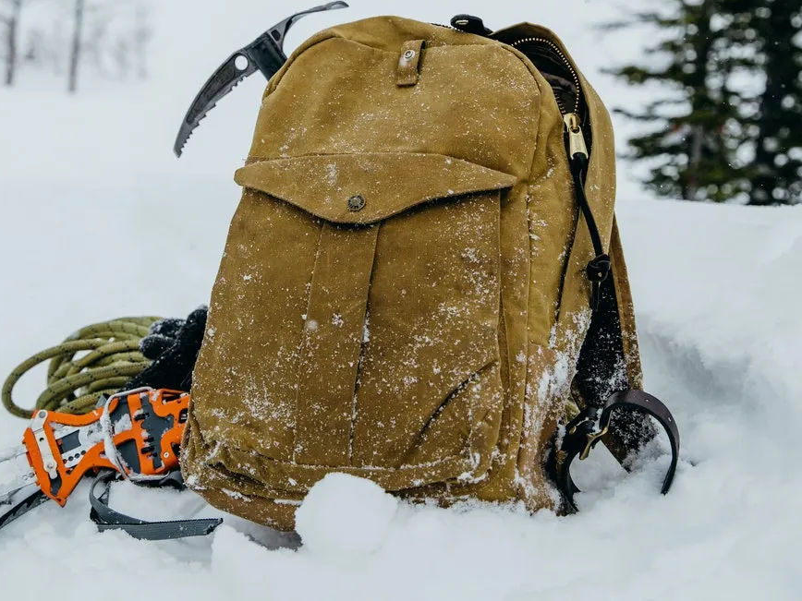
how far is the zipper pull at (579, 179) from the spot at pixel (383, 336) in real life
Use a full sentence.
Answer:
Measured point to point, the spot at pixel (383, 336) and the zipper pull at (579, 179) are 20.4 centimetres apart.
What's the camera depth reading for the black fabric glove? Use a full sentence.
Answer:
The distance between the camera and the black fabric glove comes out to 98.1 centimetres.
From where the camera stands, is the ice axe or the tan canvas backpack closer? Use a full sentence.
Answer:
Between the ice axe and the tan canvas backpack, the one closer to the camera is the tan canvas backpack.
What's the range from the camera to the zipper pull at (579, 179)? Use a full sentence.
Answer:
The estimated depth of the zipper pull at (579, 179) from the camera is 81.0 centimetres.
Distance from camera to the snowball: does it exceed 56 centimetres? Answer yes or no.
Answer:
yes
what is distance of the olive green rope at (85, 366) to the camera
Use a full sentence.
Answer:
The estimated depth of the olive green rope at (85, 366) from the camera is 108.3 centimetres.
